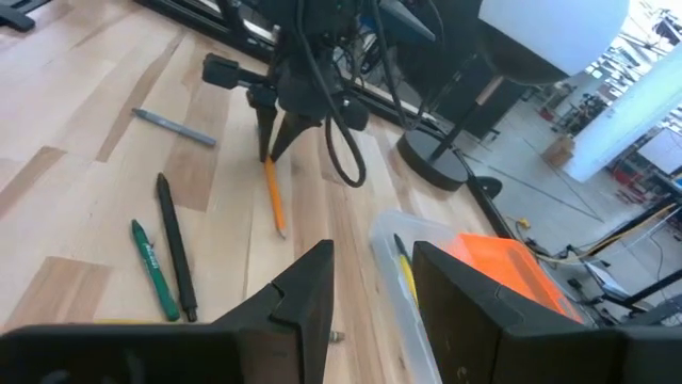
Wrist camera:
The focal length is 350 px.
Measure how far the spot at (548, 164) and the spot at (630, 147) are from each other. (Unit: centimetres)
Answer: Just about 96.2 centimeters.
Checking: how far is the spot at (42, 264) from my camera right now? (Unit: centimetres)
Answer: The spot at (42, 264) sits about 21.8 centimeters away.
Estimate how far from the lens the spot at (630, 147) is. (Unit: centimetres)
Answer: Somewhere near 433.0 centimeters.
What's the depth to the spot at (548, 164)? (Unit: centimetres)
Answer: Estimated at 506.2 centimeters.
